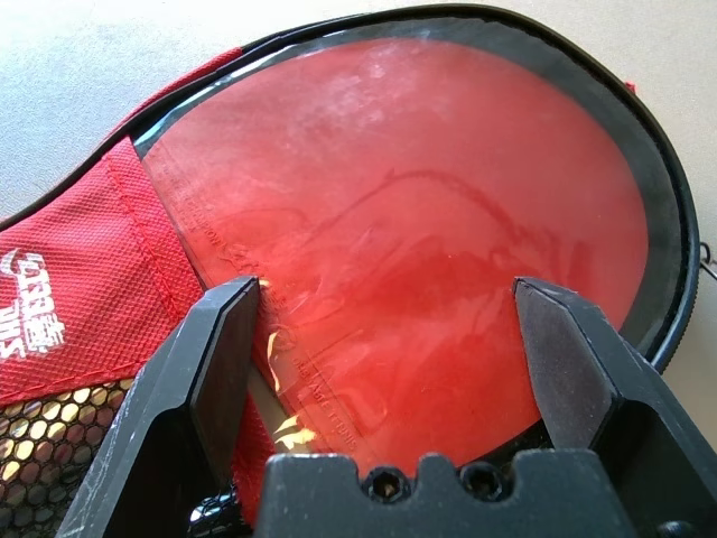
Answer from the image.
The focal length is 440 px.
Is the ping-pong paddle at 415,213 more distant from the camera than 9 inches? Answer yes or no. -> no
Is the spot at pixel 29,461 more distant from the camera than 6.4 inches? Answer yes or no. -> no
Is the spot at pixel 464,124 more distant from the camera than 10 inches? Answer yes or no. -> no
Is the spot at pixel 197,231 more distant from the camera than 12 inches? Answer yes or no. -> no
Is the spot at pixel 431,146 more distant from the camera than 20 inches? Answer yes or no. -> no
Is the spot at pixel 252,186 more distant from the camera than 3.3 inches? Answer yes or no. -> yes
